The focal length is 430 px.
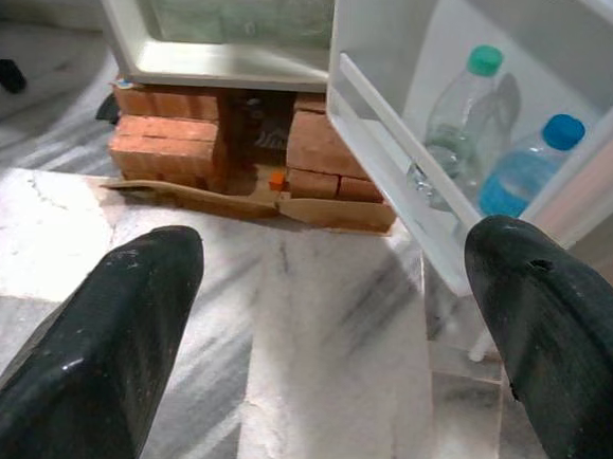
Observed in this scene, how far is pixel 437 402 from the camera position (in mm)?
725

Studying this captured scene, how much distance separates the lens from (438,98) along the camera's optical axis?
468mm

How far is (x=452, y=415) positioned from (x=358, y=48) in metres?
0.601

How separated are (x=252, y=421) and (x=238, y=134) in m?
0.605

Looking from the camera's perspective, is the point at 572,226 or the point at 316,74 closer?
the point at 572,226

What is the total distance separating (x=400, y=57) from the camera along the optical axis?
1.715ft

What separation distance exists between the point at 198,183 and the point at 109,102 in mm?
375

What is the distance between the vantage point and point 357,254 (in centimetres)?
85.8

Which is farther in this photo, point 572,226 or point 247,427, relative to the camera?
point 247,427

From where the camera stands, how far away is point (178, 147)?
81.5 cm

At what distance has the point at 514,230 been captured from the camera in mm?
88

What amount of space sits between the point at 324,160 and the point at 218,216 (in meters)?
0.269

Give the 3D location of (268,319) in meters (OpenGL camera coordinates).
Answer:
(-0.070, -0.168, -0.793)

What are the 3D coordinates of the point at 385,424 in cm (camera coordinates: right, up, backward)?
(13.2, -32.5, -70.8)

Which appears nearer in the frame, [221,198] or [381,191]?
[381,191]

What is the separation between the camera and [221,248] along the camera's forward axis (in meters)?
0.860

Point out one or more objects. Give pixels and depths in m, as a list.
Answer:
- blue cap [563, 131]: 0.327 m
- green cap [485, 60]: 0.382 m

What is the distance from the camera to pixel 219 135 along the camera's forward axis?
863mm
